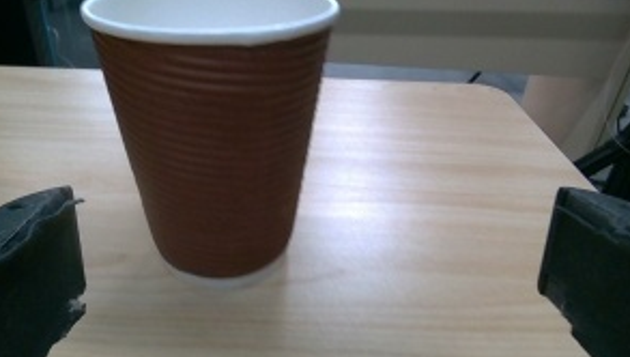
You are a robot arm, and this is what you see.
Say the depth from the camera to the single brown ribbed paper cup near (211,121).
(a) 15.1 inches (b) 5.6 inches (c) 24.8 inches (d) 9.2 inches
(b)
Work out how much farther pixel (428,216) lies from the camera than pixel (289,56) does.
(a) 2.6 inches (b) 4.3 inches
(b)
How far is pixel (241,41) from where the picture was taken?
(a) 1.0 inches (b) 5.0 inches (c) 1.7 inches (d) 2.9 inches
(b)
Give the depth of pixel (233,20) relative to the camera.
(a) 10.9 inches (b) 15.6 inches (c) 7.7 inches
(c)
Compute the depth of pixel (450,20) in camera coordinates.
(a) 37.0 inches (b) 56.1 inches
(b)
